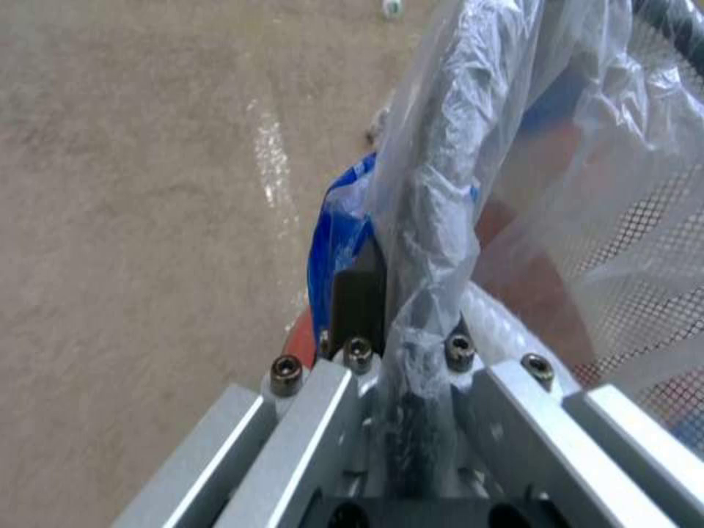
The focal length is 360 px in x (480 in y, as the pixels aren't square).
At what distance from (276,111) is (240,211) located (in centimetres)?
14.0

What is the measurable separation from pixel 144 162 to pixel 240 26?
9.11 inches

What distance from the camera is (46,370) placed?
349 millimetres

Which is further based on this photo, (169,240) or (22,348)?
(169,240)

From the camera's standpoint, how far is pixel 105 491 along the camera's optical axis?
1.106 ft

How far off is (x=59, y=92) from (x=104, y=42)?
80mm

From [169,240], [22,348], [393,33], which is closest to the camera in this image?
[22,348]

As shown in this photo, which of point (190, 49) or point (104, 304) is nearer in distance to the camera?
point (104, 304)

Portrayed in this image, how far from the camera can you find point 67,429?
0.341 meters

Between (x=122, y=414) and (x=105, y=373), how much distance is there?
3.7 centimetres

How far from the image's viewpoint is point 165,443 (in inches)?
14.39

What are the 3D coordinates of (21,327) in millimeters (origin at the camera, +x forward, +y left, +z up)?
(353, 326, -49)

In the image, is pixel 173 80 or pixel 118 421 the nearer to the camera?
pixel 118 421

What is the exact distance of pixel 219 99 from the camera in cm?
50.8

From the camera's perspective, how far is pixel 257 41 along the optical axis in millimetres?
563

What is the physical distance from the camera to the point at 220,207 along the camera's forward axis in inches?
18.14

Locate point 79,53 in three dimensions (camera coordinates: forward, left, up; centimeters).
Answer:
(45.7, 34.7, 19.9)

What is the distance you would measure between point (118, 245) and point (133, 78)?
0.598 ft

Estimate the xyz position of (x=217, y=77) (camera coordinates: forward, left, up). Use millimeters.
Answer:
(518, 193, 199)

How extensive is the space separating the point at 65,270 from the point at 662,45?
49.4 centimetres

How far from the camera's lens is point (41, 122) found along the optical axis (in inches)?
16.38

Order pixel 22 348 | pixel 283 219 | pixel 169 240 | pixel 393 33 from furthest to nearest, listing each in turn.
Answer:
pixel 393 33, pixel 283 219, pixel 169 240, pixel 22 348

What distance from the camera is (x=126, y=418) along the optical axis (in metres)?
0.360
